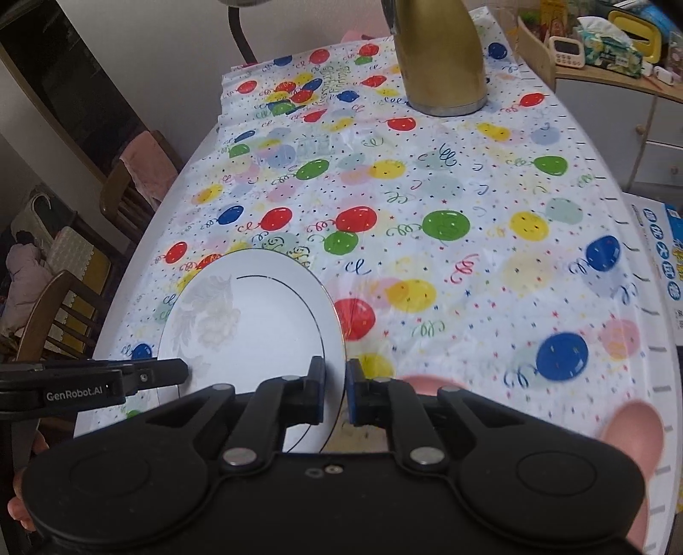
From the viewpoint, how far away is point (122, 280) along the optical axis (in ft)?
1.614

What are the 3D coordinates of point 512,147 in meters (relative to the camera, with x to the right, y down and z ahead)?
(0.237, -0.192, 0.347)

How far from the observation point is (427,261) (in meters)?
0.309

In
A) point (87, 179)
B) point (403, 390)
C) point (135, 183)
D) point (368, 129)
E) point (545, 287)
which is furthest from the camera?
point (87, 179)

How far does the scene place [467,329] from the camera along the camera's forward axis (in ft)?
0.858

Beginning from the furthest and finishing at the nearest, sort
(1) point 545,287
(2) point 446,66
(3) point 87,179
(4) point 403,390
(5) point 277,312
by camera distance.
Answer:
1. (3) point 87,179
2. (2) point 446,66
3. (1) point 545,287
4. (5) point 277,312
5. (4) point 403,390

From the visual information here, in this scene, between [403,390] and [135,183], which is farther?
[135,183]

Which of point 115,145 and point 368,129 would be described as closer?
point 368,129

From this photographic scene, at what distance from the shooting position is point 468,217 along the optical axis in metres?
0.319

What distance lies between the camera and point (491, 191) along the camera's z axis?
325 mm

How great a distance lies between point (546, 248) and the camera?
10.58 inches

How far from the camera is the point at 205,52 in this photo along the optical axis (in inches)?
28.26

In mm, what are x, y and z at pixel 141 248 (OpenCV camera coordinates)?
(-370, -81, 523)

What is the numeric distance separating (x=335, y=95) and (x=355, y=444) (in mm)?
581

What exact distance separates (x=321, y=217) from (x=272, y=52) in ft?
2.352

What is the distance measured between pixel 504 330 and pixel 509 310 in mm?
20

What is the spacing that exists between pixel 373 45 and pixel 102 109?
3152mm

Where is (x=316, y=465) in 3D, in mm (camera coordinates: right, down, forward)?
(-4, 34, 55)

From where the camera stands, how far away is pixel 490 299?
269mm

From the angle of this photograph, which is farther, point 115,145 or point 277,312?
point 115,145

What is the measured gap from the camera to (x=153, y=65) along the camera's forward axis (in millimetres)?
740

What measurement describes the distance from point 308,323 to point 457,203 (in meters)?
0.252

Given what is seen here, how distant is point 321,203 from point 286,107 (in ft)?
1.155
